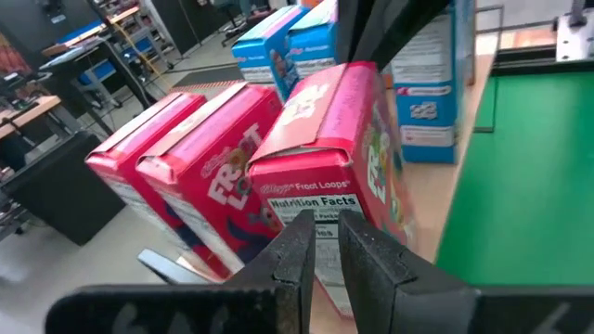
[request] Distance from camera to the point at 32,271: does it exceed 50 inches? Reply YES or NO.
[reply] YES
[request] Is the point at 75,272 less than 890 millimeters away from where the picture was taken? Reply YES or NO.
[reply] NO
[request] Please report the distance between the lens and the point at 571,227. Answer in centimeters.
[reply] 31.1 centimeters
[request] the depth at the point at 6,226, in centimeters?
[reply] 216.0 centimeters
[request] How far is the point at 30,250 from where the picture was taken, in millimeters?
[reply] 2300 millimeters
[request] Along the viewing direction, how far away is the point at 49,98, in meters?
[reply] 2.144 meters
